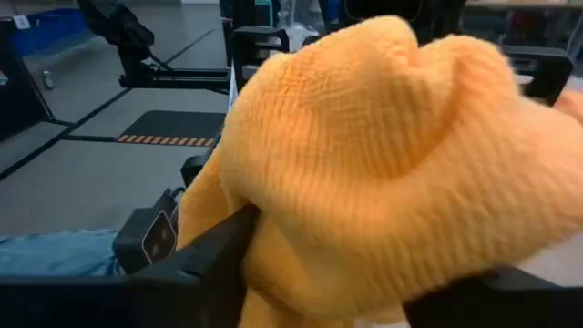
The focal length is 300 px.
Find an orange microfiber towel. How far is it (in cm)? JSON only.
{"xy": [405, 169], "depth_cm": 6.6}
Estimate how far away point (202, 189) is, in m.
0.108
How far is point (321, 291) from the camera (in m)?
0.071
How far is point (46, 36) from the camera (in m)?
2.853
